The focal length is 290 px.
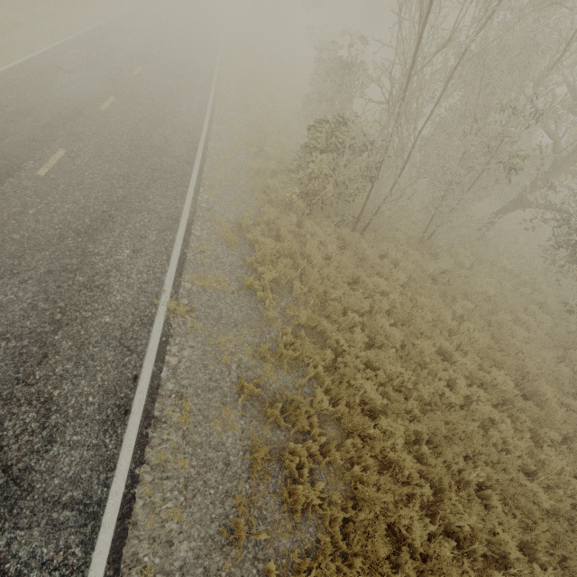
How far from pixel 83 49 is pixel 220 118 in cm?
748

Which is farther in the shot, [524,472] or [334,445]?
[524,472]

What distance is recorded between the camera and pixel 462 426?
633 cm

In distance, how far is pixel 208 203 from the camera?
945cm

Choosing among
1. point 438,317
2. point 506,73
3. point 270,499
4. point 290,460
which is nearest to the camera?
point 270,499

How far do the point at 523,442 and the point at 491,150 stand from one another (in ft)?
29.9

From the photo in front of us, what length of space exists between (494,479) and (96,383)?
7.94 metres

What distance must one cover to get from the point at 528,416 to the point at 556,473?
1268 mm

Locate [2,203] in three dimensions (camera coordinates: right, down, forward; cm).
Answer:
(-645, -192, 650)

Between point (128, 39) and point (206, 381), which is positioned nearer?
point (206, 381)

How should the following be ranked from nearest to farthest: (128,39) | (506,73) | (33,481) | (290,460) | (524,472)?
(33,481) → (290,460) → (524,472) → (506,73) → (128,39)

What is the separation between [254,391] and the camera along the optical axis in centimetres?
556

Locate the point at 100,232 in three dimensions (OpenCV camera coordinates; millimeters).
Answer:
(-4500, -1349, 6906)

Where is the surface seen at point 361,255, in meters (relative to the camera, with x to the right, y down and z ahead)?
(2.56, -1.16, 10.20)

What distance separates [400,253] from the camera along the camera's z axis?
10.7m

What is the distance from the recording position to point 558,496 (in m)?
6.32

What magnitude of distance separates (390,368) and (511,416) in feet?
12.5

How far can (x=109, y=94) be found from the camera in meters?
11.8

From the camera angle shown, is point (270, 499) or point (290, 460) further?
point (290, 460)

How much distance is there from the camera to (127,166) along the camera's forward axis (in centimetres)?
897

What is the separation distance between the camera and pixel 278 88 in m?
21.4

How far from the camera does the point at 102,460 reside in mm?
4199

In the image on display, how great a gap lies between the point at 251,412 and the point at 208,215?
590 centimetres
